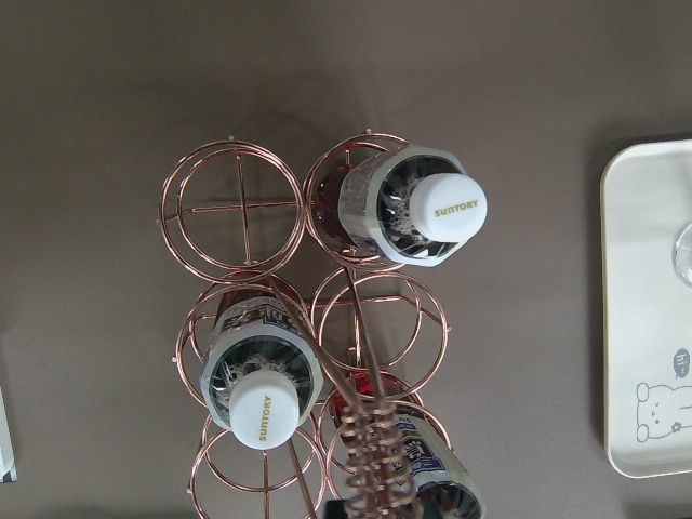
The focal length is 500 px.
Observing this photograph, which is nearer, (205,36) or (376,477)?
(376,477)

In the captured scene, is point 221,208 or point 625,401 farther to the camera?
point 625,401

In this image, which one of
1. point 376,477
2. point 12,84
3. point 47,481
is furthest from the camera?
point 47,481

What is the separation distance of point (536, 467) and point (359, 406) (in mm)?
298

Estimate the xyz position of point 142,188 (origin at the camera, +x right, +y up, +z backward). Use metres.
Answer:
(-0.169, 0.061, -0.416)

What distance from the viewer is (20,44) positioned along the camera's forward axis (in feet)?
1.295

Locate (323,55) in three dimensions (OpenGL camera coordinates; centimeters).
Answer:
(-1.8, 16.8, -40.8)

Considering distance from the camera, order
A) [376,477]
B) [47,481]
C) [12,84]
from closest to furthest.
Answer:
[376,477]
[12,84]
[47,481]

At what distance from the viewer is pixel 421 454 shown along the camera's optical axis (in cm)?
32.4

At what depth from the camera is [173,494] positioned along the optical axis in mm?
456

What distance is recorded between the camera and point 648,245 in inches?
17.46

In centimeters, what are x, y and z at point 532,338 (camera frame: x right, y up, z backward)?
(16.7, -6.9, -45.3)

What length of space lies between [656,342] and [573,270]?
0.347ft

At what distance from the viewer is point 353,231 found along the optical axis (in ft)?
1.014

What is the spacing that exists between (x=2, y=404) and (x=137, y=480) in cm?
13.3

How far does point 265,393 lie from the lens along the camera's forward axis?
0.236m

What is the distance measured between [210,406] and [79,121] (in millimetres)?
273

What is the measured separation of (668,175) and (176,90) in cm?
42.2

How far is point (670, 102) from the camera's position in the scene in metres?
0.428

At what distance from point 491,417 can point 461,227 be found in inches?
11.37

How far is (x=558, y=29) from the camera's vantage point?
415 millimetres

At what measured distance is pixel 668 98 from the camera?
1.402 feet

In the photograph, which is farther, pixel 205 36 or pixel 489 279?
pixel 489 279
